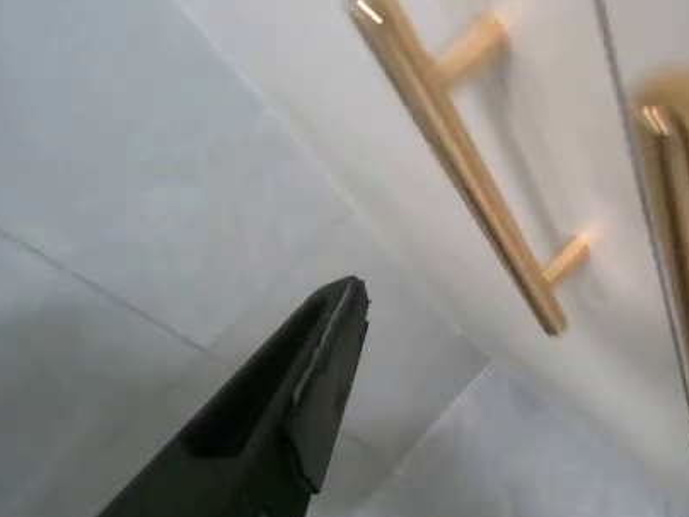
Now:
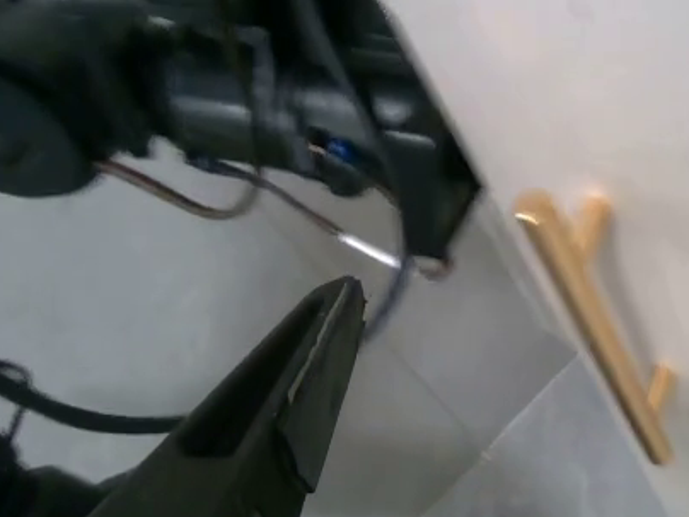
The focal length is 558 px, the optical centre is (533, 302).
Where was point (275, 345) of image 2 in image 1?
on the gripper
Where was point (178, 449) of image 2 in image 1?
on the gripper
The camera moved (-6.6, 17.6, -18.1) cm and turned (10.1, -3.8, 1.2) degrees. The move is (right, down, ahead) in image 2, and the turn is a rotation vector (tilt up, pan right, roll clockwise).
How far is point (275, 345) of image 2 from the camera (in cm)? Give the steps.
In image 1: it moves with the camera, so can't triangulate
Depth ≈ 9.3 cm
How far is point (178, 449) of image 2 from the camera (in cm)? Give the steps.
In image 1: it moves with the camera, so can't triangulate
Depth ≈ 7.4 cm
